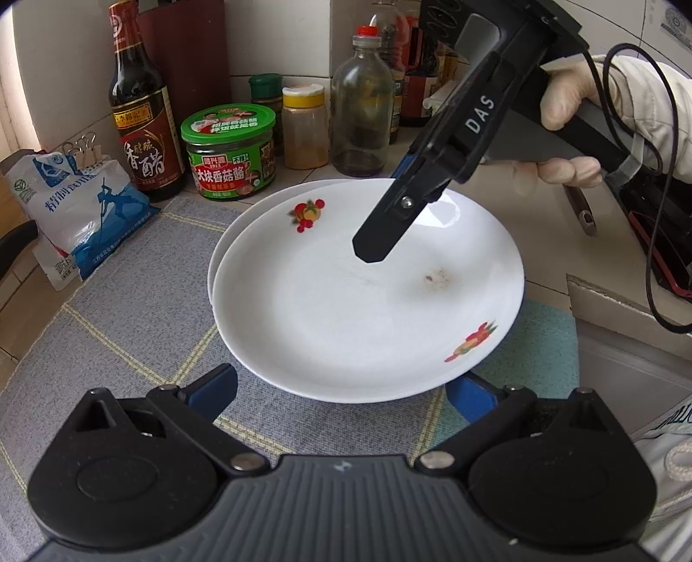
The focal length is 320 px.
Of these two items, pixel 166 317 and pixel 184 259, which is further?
pixel 184 259

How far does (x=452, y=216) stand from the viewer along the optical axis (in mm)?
212

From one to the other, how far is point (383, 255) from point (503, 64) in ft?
0.366

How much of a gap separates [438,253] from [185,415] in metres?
0.183

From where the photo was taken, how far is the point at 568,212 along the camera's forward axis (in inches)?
13.65

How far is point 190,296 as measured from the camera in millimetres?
235

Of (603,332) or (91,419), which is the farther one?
(603,332)

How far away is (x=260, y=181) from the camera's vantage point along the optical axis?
326 millimetres

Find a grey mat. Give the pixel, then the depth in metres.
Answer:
[129,302], 0.228 metres

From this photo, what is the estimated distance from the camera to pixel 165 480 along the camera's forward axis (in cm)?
4.8

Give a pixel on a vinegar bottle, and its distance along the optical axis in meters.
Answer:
(137,108), 0.239 meters

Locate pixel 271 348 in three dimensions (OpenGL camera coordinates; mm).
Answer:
(-35, -29, -156)

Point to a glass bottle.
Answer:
(362, 108)

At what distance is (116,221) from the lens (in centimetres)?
25.5

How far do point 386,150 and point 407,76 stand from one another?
18.3cm

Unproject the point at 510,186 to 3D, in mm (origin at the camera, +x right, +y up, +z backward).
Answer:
(225, 139, -375)

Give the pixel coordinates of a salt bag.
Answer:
(82, 208)

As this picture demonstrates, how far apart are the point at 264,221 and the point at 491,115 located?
0.530 feet

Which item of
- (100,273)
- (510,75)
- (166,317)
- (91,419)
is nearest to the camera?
(91,419)

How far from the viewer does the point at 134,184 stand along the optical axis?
0.924ft

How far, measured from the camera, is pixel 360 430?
17.4 cm
